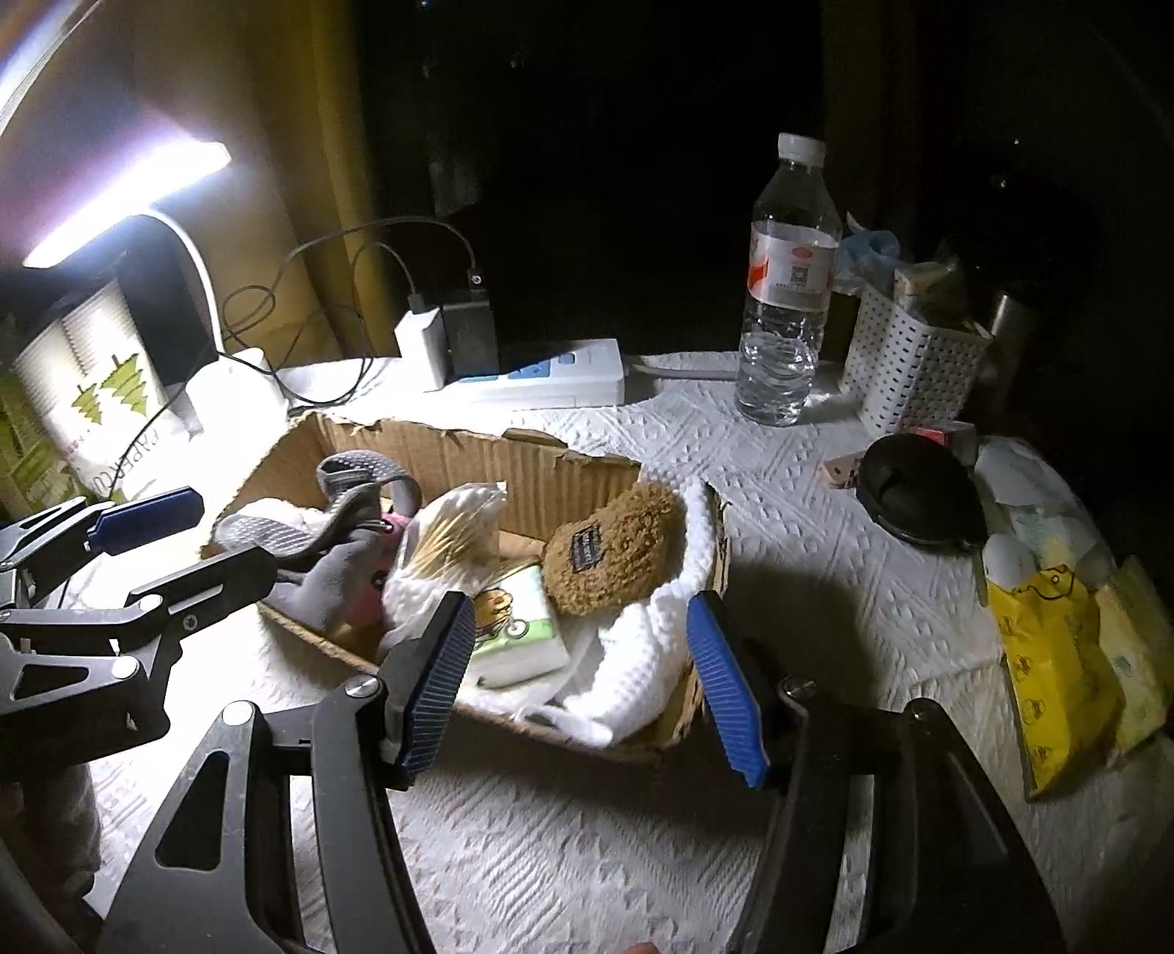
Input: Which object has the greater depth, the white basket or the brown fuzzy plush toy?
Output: the white basket
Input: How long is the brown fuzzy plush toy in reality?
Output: about 2.7 inches
